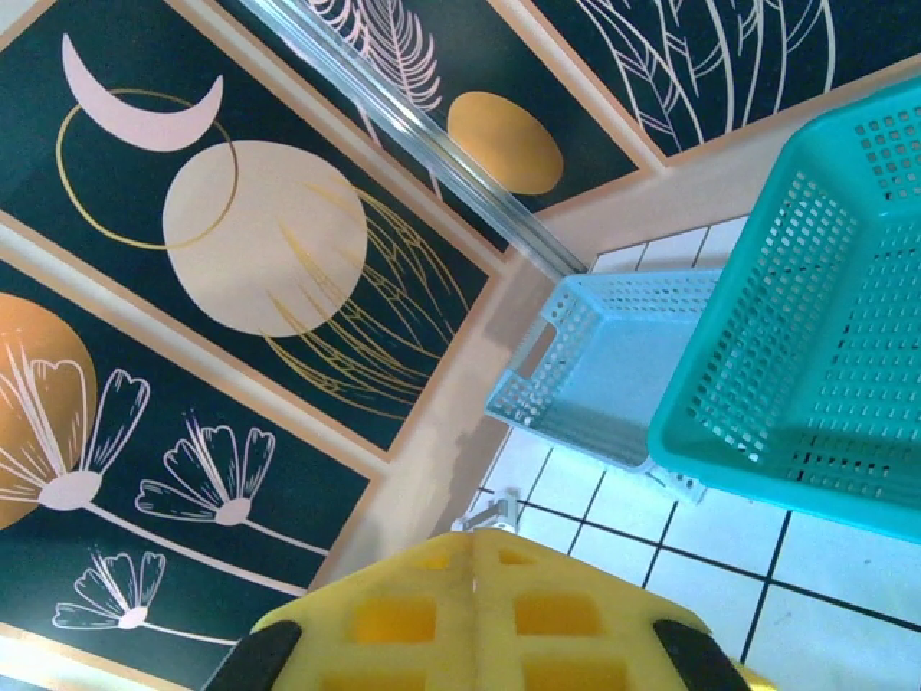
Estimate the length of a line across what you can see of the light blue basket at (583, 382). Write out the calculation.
Physical size ≈ 21.0 cm
Opposite edges: (566, 445), (625, 274)
Size in the image = √((625 - 566)² + (445 - 274)²) = 181 px
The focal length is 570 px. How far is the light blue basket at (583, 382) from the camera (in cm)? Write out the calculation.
Distance from the camera = focal length · physical size / size in the image = 570 · 21.0 / 181 = 66.1 cm
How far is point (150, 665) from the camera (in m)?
0.638
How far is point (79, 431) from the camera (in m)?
0.614
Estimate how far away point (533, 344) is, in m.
0.722
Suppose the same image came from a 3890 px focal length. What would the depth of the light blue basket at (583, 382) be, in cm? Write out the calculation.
Distance from the camera = focal length · physical size / size in the image = 3890 · 21.0 / 181 = 451.3 cm
